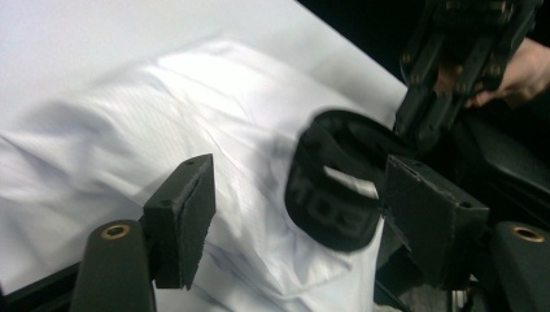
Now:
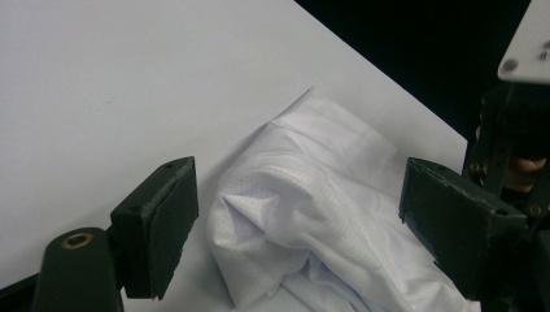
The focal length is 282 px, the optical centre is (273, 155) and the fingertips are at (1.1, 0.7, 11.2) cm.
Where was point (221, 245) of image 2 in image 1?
[9, 197]
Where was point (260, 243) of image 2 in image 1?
[64, 190]
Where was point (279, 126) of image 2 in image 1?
[153, 66]
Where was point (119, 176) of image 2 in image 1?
out of view
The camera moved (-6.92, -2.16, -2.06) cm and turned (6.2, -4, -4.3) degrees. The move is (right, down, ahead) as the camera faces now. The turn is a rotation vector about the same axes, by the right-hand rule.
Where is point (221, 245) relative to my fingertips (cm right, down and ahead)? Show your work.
Same point in image 1: (9, 197)
Lens distortion: small
With the camera's turn undone = (9, 197) rotated by (-6.2, 4, 4.3) degrees = (36, 207)
Disparity in x = 36 − 221 = -185 px
Pixels from centre = 36 − 273 = -237 px
Depth = (focal length × move right − pixels from centre × move ahead) / disparity = (282 × (-6.92) − (-237) × (-2.06)) / (-185) = (-1951.44 − 488.22) / (-185) = -2439.66 / (-185) = 13.2 cm
Right of the camera = (x − centre x) × depth / focal length = (221 − 273) × 13.2 / 282 = -2.4 cm
Down from the camera = (y − centre y) × depth / focal length = (245 − 155) × 13.2 / 282 = 4.2 cm
Offset = (right, down, depth) − fingertips = (-2.4, 4.2, 13.2) − (1.1, 0.7, 11.2) = (-3.5, 3.5, 2.0) cm
Between the fingers? no
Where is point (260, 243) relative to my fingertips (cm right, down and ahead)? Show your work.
Same point in image 1: (64, 190)
Lens distortion: small
With the camera's turn undone = (64, 190) rotated by (-6.2, 4, 4.3) degrees = (87, 204)
Disparity in x = 87 − 260 = -173 px
Pixels from centre = 87 − 273 = -186 px
Depth = (focal length × move right − pixels from centre × move ahead) / disparity = (282 × (-6.92) − (-186) × (-2.06)) / (-173) = (-1951.44 − 383.16) / (-173) = -2334.6 / (-173) = 13.5 cm
Right of the camera = (x − centre x) × depth / focal length = (260 − 273) × 13.5 / 282 = -0.6 cm
Down from the camera = (y − centre y) × depth / focal length = (243 − 155) × 13.5 / 282 = 4.2 cm
Offset = (right, down, depth) − fingertips = (-0.6, 4.2, 13.5) − (1.1, 0.7, 11.2) = (-1.7, 3.5, 2.3) cm
Between the fingers? no
